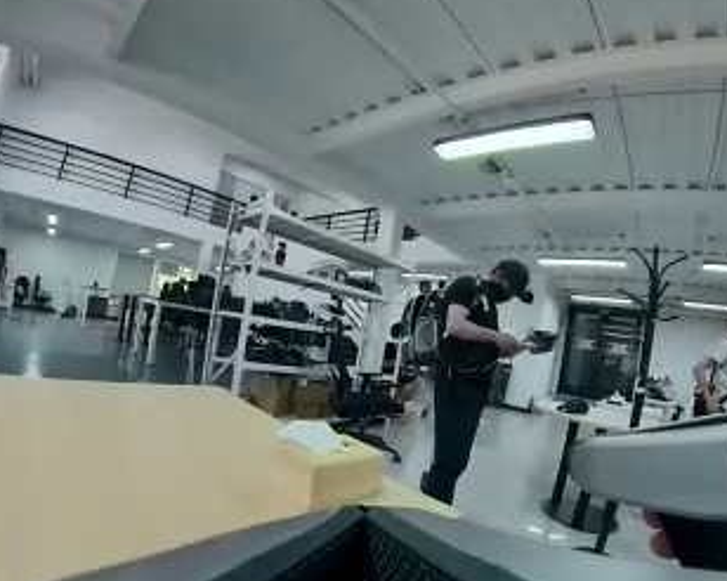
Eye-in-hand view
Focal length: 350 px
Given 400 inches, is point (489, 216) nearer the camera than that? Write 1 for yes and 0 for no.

1

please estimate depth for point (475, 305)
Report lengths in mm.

1737 millimeters.

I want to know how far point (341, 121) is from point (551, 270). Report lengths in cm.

349.2 centimeters.

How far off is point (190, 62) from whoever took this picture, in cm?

238.8 centimeters.

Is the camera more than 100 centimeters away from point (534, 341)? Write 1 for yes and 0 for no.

1

